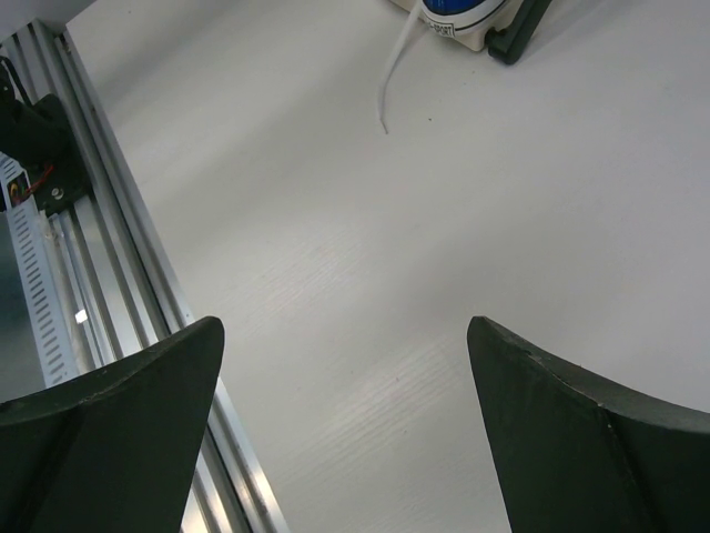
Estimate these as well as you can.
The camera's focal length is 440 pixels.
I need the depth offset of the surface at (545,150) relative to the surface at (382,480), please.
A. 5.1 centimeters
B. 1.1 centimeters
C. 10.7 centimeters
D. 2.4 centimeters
A.
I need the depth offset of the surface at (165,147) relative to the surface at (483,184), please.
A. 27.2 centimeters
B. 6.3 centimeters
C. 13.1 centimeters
C.
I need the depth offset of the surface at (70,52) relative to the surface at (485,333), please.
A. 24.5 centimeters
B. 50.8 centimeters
B.
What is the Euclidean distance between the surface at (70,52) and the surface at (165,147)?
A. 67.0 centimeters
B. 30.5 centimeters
B.
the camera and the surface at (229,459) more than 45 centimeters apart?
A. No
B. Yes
A.
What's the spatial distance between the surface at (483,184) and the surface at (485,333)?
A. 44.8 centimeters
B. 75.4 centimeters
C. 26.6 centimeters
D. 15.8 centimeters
C.
